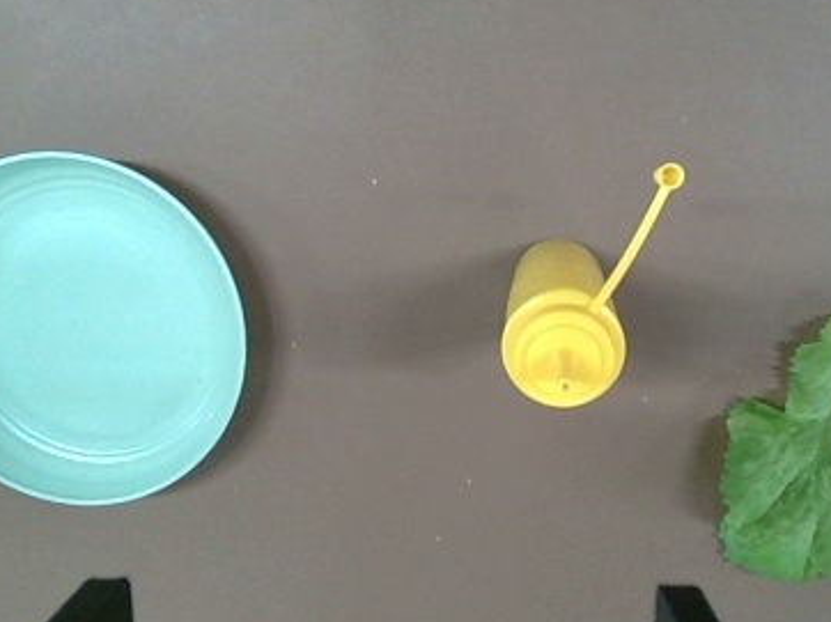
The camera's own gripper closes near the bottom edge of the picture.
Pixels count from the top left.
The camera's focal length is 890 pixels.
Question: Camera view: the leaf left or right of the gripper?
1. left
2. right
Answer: 2

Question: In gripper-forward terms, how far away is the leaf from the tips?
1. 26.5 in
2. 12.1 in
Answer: 2

